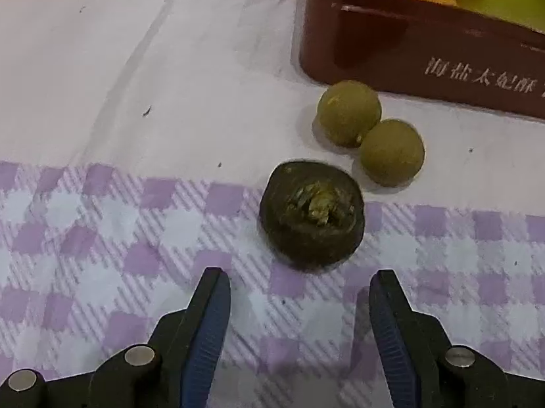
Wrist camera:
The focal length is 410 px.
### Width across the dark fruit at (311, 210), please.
3.4 cm

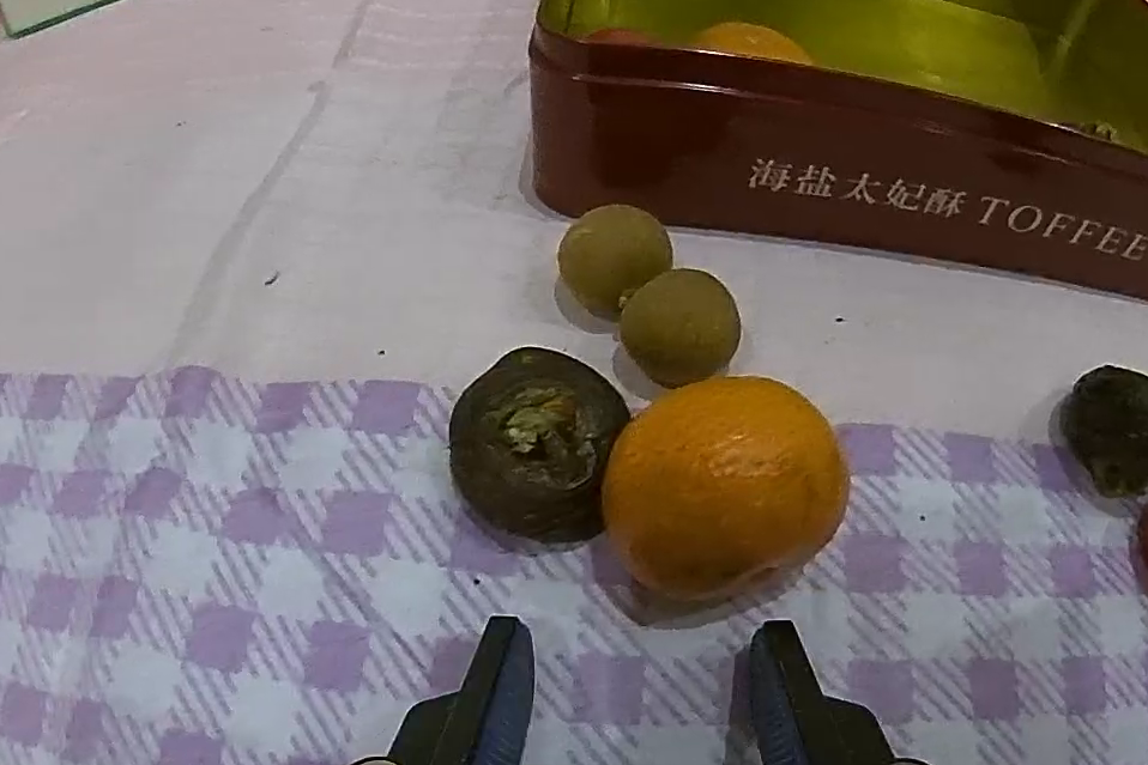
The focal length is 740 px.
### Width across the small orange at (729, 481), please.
3.9 cm

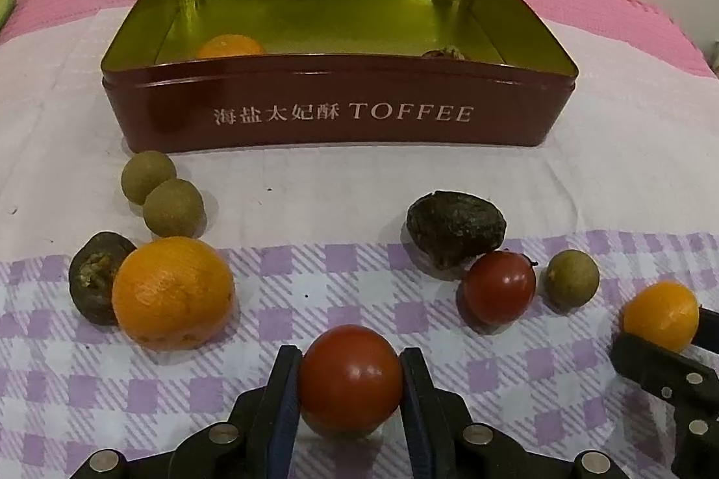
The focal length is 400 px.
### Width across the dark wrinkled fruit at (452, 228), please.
3.4 cm

